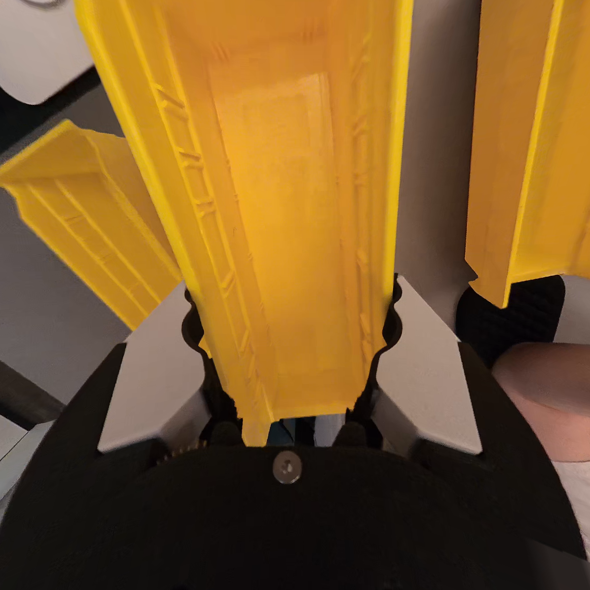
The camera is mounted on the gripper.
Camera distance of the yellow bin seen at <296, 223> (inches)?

Approx. 7.9 inches.

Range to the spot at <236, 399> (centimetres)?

Approx. 16.1 centimetres.

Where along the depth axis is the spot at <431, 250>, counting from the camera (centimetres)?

Approx. 32.3 centimetres.

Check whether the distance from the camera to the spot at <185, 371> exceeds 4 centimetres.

Yes.

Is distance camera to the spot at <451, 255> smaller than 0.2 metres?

No.

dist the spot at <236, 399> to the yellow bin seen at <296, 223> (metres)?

Approx. 0.138 metres.

